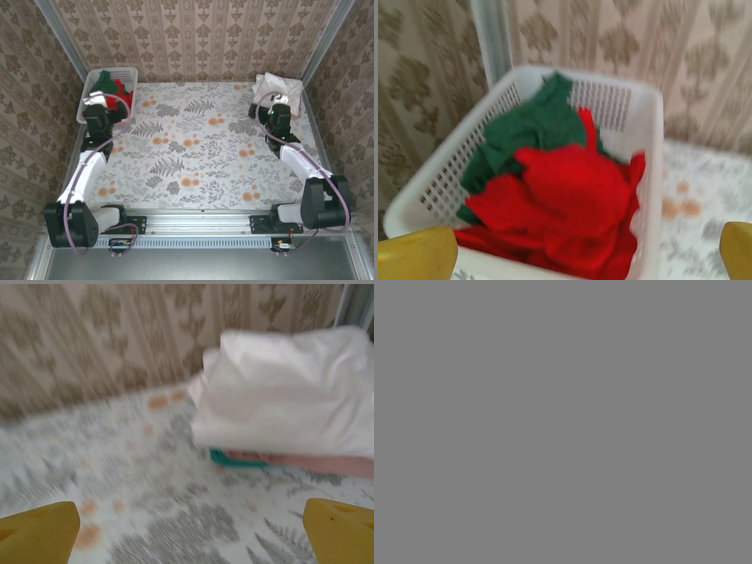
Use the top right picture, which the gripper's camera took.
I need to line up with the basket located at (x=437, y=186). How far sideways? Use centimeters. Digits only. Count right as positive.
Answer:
-17.1
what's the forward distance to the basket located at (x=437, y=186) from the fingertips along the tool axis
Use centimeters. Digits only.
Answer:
18.2
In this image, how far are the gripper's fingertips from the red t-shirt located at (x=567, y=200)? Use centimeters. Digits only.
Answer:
19.1
